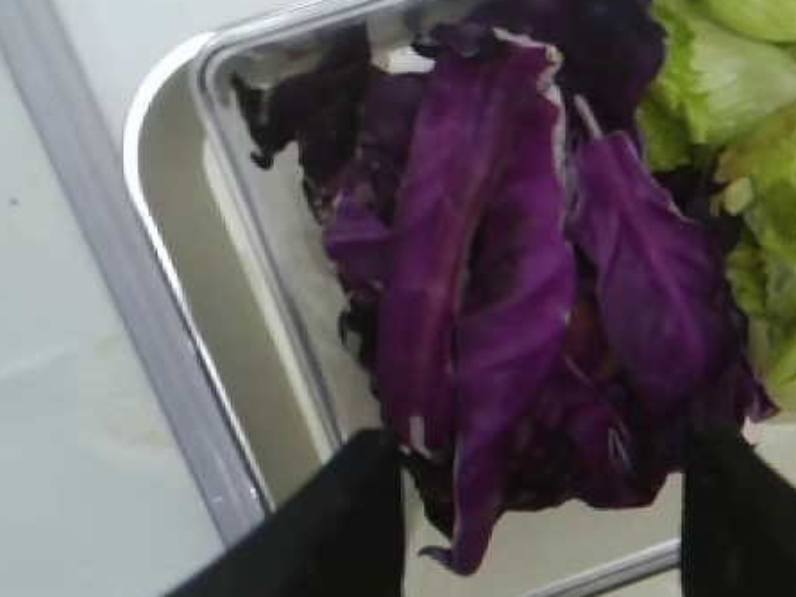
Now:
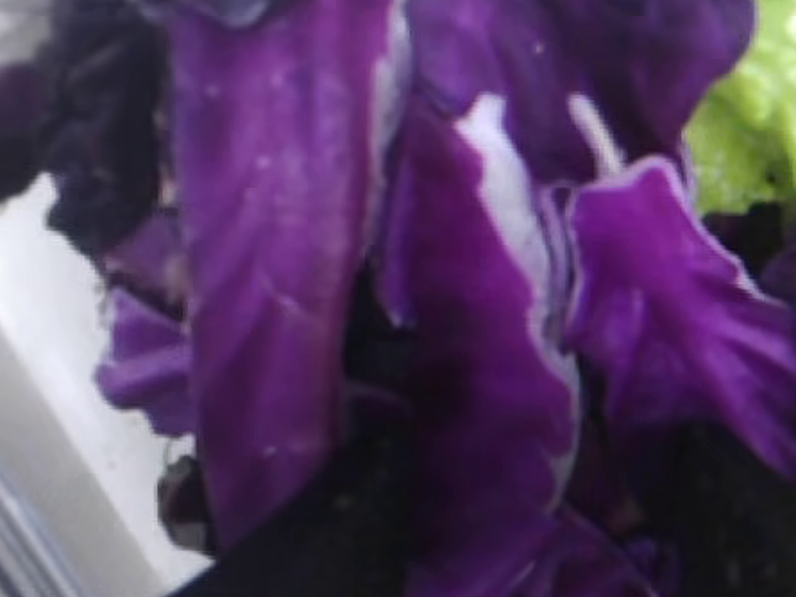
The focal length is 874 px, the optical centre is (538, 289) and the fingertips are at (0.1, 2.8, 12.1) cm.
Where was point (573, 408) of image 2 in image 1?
[572, 277]
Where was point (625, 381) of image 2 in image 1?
[607, 274]
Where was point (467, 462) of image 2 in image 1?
[514, 309]
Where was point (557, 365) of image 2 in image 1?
[566, 248]
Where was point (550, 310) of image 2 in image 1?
[566, 213]
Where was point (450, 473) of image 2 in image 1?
[504, 317]
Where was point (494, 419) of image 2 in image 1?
[530, 282]
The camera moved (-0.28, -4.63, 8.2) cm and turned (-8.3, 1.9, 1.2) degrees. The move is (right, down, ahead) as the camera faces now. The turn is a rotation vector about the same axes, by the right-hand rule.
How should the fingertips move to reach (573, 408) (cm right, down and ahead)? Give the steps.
Match in image 1: (572, 277)
Lens distortion: small
Corrected for the turn = (572, 277) rotated by (8.3, -1.9, -1.2) degrees = (542, 149)
Shift in y = 149 - 408 = -259 px
Pixels from centre = 149 - 289 = -140 px
Depth = (focal length * move down - pixels from centre * move ahead) / shift = (874 * (-4.63) - (-140) * 8.2) / (-259) = (-4046.62 - (-1148)) / (-259) = -2898.62 / (-259) = 11.2 cm
Right of the camera = (x - centre x) * depth / focal length = (573 - 538) * 11.2 / 874 = 0.4 cm
Down from the camera = (y - centre y) * depth / focal length = (408 - 289) * 11.2 / 874 = 1.5 cm
Offset = (right, down, depth) - fingertips = (0.4, 1.5, 11.2) - (0.1, 2.8, 12.1) = (0.3, -1.3, -0.9) cm
Between the fingers? maybe
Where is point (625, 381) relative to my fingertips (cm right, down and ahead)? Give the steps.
Match in image 1: (607, 274)
Lens distortion: small
Corrected for the turn = (607, 274) rotated by (8.3, -1.9, -1.2) degrees = (577, 145)
Shift in y = 145 - 381 = -236 px
Pixels from centre = 145 - 289 = -144 px
Depth = (focal length * move down - pixels from centre * move ahead) / shift = (874 * (-4.63) - (-144) * 8.2) / (-236) = (-4046.62 - (-1180.8)) / (-236) = -2865.82 / (-236) = 12.1 cm
Right of the camera = (x - centre x) * depth / focal length = (625 - 538) * 12.1 / 874 = 1.2 cm
Down from the camera = (y - centre y) * depth / focal length = (381 - 289) * 12.1 / 874 = 1.3 cm
Offset = (right, down, depth) - fingertips = (1.2, 1.3, 12.1) - (0.1, 2.8, 12.1) = (1.1, -1.5, 0.0) cm
Between the fingers? maybe
